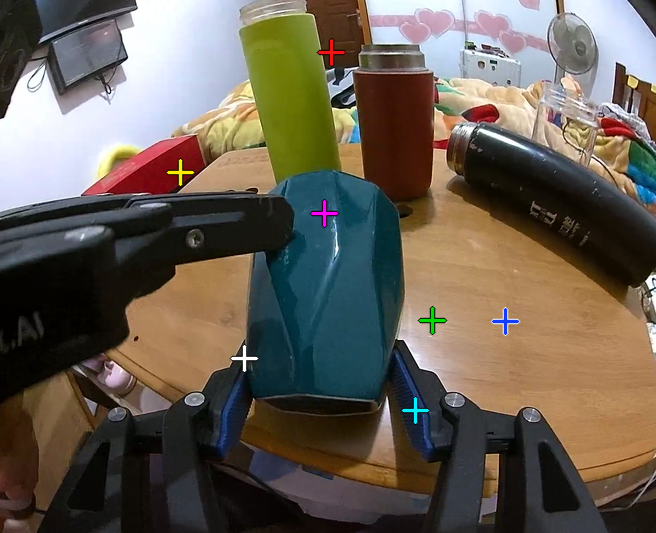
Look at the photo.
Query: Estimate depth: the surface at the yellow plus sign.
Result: 51.5 centimetres
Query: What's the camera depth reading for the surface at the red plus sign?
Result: 203.1 centimetres
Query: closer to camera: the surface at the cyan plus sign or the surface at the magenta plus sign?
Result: The surface at the cyan plus sign
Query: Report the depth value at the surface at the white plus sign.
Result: 9.5 centimetres
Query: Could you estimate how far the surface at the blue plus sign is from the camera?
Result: 12.9 centimetres
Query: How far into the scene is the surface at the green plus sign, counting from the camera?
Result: 13.8 centimetres
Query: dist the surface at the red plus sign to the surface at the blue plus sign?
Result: 281.1 centimetres
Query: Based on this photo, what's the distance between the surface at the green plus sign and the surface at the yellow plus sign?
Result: 58.2 centimetres
